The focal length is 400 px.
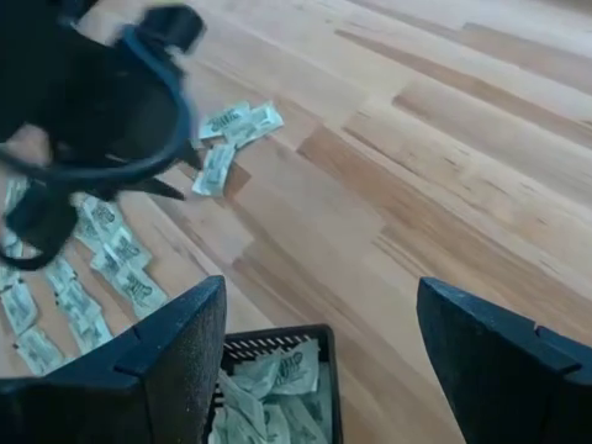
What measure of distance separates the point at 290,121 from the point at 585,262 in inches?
10.97

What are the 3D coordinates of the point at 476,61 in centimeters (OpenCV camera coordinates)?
(16.7, -14.9, 37.3)

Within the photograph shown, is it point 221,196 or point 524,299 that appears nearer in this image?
point 524,299

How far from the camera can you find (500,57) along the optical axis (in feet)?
1.204

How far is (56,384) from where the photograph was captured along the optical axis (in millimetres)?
40

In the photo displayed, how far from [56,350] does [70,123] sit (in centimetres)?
28.0

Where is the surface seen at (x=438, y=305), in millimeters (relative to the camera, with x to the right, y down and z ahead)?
(33, 19, 94)

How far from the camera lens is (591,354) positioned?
6.6 cm

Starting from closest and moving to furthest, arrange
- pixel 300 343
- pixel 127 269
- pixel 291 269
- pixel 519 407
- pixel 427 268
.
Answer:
pixel 519 407
pixel 300 343
pixel 427 268
pixel 291 269
pixel 127 269

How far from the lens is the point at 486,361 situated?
0.076m

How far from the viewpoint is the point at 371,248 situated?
0.338 m

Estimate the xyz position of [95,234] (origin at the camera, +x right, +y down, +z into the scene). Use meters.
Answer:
(-0.219, 0.014, 0.434)

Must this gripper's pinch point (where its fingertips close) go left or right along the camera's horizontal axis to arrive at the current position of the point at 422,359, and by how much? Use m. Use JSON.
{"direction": "right", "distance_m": 0.084}

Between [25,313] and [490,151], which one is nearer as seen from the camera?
[490,151]

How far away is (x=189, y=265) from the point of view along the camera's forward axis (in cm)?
38.7

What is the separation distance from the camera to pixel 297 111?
0.414m

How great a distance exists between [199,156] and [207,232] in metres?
0.091

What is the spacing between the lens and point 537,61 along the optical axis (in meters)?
0.355

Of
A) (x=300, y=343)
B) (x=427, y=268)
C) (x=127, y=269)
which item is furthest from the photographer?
(x=127, y=269)

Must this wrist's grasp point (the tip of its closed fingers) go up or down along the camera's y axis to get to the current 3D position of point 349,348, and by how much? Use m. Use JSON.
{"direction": "down", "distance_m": 0.080}

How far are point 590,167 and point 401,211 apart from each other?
0.144m

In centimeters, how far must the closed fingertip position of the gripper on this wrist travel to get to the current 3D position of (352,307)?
22.5

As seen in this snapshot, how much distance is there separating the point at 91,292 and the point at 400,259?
0.308 m

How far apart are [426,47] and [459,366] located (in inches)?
15.03

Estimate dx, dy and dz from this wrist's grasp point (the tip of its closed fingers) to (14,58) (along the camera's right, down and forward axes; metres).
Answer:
(-0.119, -0.082, 0.044)

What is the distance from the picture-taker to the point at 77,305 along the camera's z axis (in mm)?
407

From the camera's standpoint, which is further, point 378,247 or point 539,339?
point 378,247
